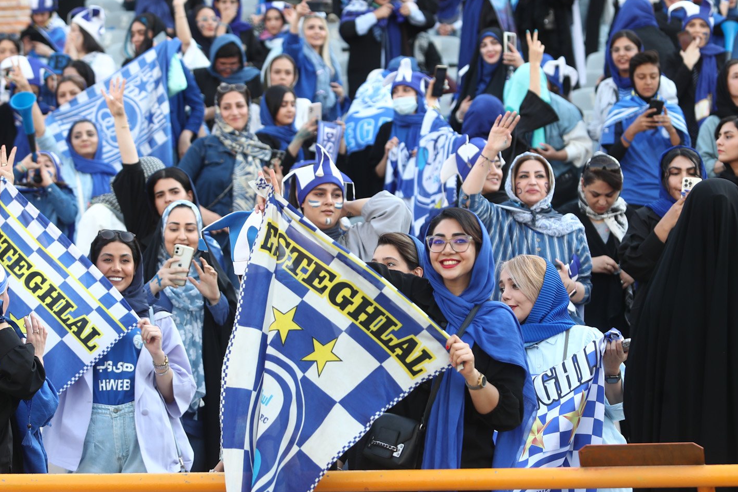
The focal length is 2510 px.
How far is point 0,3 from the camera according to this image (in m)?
31.0

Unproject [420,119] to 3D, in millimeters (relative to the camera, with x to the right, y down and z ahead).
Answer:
(359, -871, 17340)

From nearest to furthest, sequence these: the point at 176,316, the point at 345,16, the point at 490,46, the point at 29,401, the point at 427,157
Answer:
the point at 29,401
the point at 176,316
the point at 427,157
the point at 490,46
the point at 345,16

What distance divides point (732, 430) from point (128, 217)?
6.55 metres

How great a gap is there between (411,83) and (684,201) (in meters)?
8.41

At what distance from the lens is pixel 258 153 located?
16.1m

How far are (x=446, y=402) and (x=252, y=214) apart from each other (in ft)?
14.9

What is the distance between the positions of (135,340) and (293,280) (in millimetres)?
3443

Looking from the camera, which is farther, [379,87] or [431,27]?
[431,27]

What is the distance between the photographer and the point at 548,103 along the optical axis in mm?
16514

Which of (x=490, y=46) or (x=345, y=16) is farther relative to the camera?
(x=345, y=16)

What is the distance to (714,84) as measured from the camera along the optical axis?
1911 cm

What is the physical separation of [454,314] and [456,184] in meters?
6.76

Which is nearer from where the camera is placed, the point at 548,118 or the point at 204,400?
the point at 204,400

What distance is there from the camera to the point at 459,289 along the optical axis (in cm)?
870

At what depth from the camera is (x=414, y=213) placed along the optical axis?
15578mm

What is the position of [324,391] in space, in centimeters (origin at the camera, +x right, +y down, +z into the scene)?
(-13, 44, 763)

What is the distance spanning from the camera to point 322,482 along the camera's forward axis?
24.7ft

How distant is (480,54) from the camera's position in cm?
1912

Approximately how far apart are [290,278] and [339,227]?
15.9 ft

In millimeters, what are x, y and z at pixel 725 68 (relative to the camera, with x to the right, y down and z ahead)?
(2469, -1227, 17407)

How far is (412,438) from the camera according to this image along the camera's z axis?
806cm

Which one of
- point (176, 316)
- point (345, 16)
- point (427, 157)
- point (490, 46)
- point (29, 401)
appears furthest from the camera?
point (345, 16)
